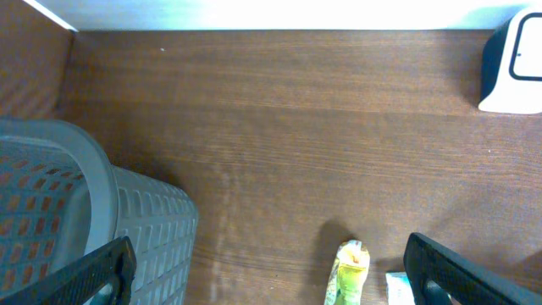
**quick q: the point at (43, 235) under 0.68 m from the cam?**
Yes.

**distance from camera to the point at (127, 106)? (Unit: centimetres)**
About 52.7 cm.

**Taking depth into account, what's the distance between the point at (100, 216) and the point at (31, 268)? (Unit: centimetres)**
Approximately 36.1 cm.

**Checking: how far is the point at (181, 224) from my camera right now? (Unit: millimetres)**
Somewhere near 384 mm.

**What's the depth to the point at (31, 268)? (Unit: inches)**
Depth: 16.7 in.

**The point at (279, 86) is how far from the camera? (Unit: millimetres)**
The camera is 489 mm from the point at (279, 86).

